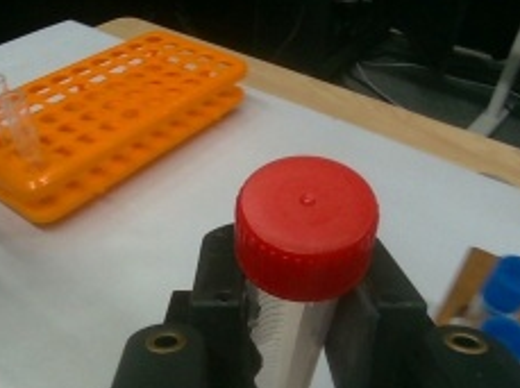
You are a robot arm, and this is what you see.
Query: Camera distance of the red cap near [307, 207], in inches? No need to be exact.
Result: 3
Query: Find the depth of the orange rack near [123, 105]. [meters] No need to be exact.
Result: 0.39
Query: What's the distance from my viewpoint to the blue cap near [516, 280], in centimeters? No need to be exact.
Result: 16
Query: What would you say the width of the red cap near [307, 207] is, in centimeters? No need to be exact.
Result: 2
